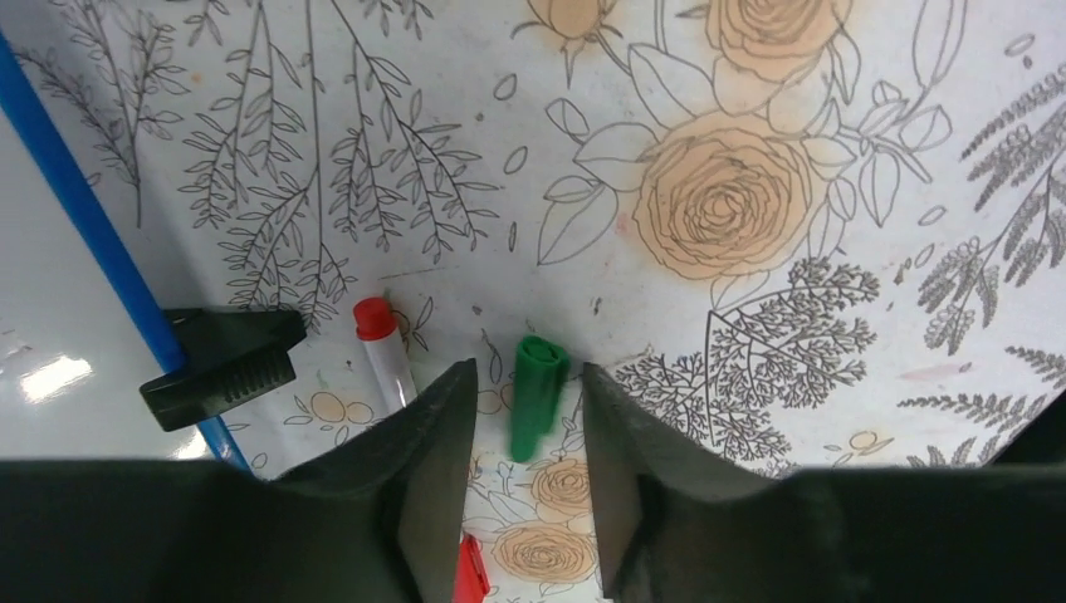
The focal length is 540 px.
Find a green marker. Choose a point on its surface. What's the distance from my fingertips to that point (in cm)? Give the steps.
Where the fingertips would meet: pixel (527, 375), depth ≈ 14.9 cm
Green marker: pixel (542, 363), depth ≈ 14.4 cm
Ahead = object depth - fingertip depth = 14.4 - 14.9 = -0.5 cm
Right of the fingertips ≈ 0.4 cm
Down from the fingertips ≈ -0.4 cm
Total distance = √(ahead² + right² + down²) = √((-0.5)² + 0.4² + (-0.4)²) = 0.8 cm
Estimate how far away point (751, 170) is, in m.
0.117
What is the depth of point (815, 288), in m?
0.132
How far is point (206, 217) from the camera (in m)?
0.134
